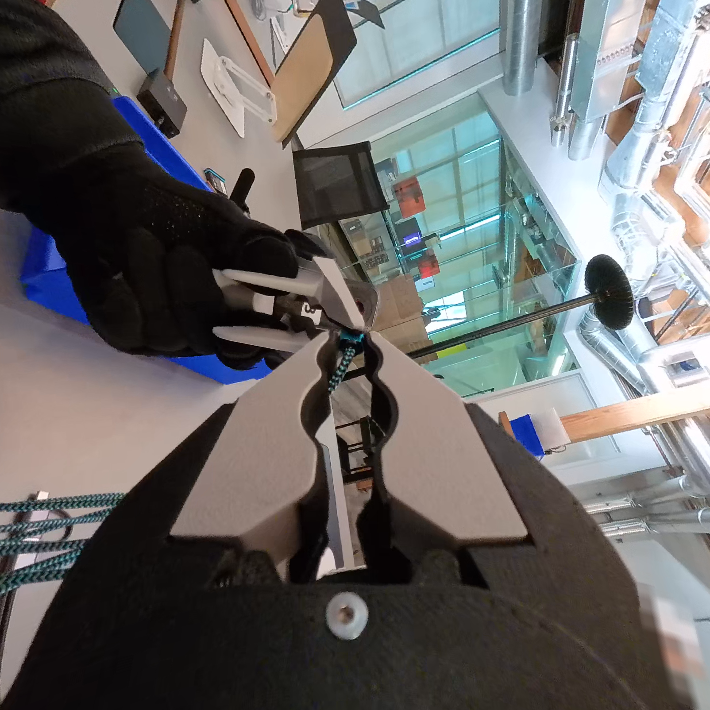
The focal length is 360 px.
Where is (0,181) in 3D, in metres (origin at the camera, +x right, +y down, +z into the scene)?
(-0.191, -0.093, 0.195)

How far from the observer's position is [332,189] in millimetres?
1654

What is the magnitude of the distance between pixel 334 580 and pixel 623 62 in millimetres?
4074

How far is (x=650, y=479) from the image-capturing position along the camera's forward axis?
377.4 cm

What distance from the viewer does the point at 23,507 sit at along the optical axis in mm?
246

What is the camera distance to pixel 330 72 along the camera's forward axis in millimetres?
854

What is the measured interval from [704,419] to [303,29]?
3607mm

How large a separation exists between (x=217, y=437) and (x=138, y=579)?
0.032 meters

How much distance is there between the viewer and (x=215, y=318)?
20.8cm

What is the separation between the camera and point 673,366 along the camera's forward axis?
10.309 ft

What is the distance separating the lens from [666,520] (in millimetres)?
3213

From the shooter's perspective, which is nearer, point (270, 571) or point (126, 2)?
point (270, 571)

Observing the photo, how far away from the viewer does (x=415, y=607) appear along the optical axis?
0.049 meters

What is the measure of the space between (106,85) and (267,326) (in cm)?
18.2

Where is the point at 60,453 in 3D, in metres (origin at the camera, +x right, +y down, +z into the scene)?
(-0.242, 0.083, 0.287)

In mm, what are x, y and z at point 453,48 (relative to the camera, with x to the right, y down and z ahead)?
(1191, -3721, 4539)

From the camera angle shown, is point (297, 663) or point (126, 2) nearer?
point (297, 663)

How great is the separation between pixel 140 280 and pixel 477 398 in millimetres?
4505

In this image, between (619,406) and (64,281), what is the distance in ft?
10.522

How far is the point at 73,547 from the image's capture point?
26.9cm
